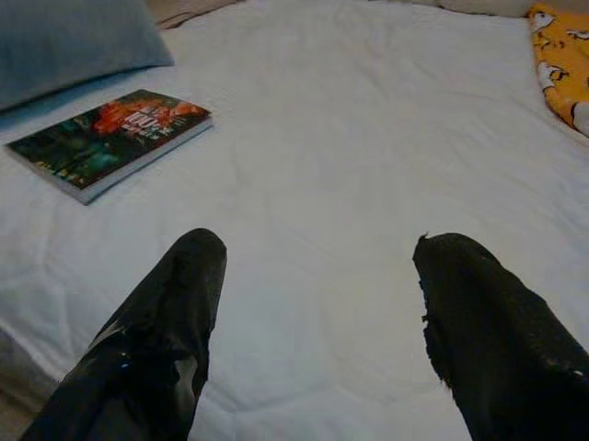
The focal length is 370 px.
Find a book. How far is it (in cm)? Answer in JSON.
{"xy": [108, 140], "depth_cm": 43.5}
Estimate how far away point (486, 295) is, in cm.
7.1
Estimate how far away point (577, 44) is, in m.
0.79
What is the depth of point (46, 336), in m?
0.33
